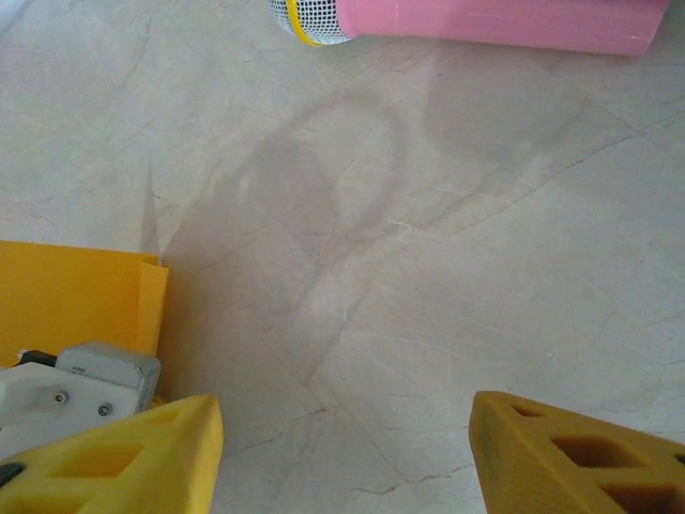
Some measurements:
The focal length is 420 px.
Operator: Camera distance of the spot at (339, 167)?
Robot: 9.4 in
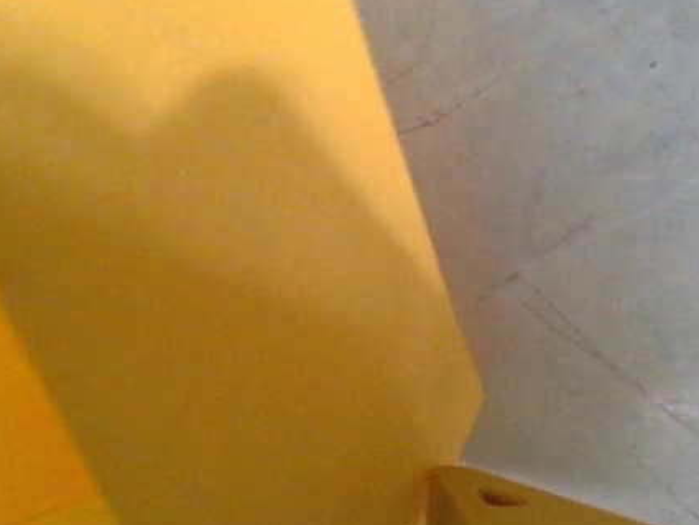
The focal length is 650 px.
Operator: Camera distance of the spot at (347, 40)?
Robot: 2.9 in
